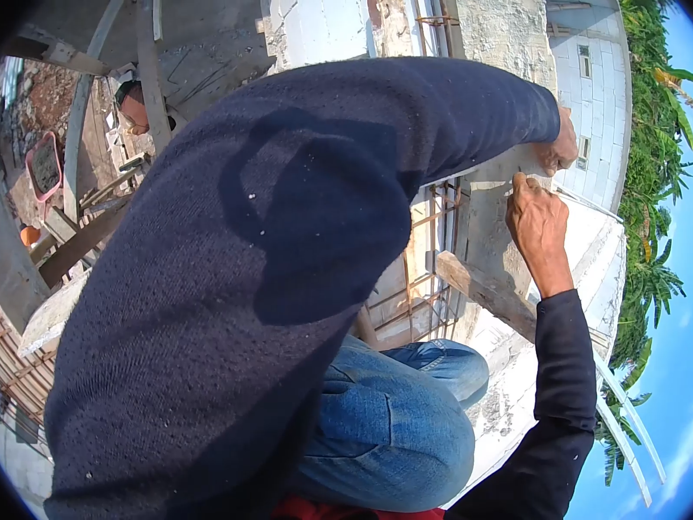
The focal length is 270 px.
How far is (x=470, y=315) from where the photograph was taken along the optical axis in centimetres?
76.6

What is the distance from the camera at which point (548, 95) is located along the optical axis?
0.158 meters

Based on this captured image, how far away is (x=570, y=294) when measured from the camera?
235mm

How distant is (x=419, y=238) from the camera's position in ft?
2.172

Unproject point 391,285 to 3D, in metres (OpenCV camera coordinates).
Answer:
(0.116, 0.066, 0.675)

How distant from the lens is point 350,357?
213 millimetres

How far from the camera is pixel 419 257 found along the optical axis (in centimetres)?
69.3

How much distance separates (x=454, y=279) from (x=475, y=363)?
0.235 metres

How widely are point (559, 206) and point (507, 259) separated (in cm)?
20.7

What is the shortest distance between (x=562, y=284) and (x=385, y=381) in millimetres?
250

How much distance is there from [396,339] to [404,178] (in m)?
0.756

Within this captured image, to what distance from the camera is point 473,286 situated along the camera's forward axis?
1.659 feet

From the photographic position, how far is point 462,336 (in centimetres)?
84.5

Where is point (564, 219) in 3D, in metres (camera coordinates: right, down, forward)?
(0.267, -0.051, 0.244)

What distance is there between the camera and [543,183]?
304mm

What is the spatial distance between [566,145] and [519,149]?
4.95 inches

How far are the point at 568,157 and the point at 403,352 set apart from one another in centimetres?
41.3

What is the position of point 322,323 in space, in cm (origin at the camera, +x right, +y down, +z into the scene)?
(-0.7, 1.8, 7.4)
